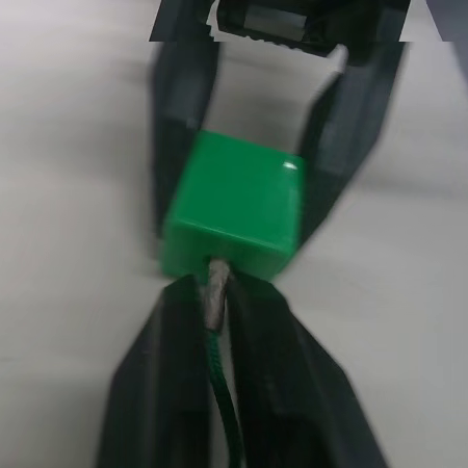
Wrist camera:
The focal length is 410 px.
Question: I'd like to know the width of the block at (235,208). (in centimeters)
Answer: 3.1 cm

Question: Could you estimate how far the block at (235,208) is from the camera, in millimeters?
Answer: 99 mm

